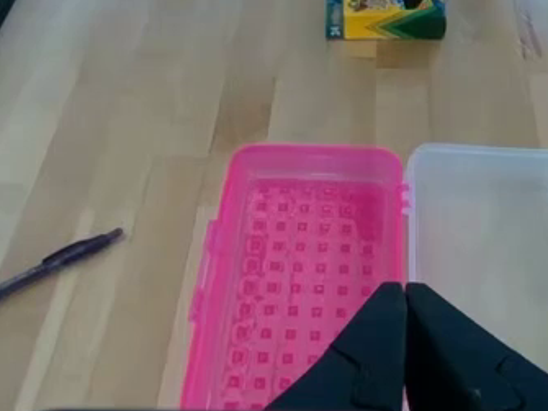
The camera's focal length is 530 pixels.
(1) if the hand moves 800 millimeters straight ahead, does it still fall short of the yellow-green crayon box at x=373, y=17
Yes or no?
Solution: No.
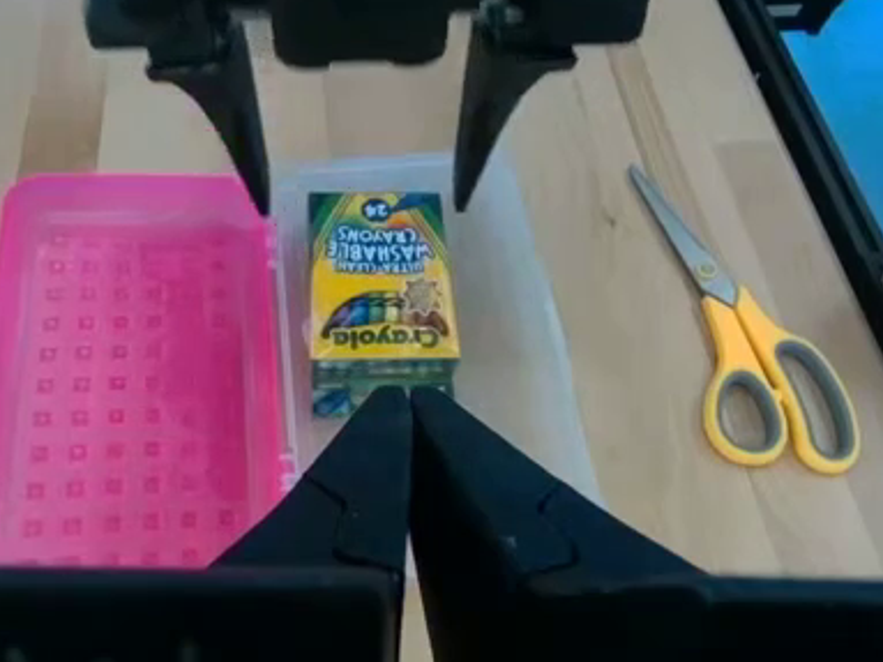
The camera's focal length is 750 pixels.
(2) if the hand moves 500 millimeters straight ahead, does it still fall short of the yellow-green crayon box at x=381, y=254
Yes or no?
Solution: No.
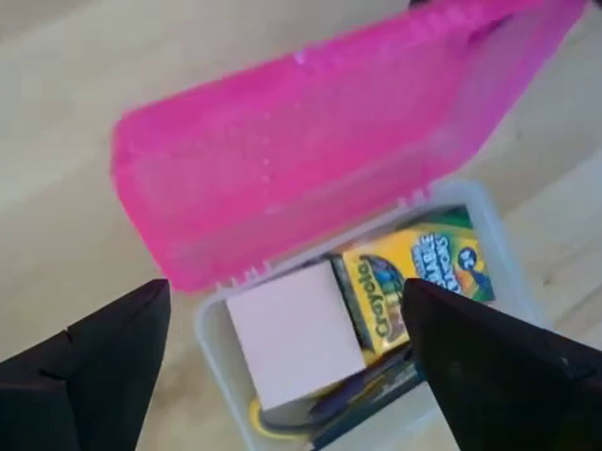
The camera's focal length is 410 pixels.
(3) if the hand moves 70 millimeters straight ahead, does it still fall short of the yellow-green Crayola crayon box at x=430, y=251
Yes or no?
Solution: Yes.
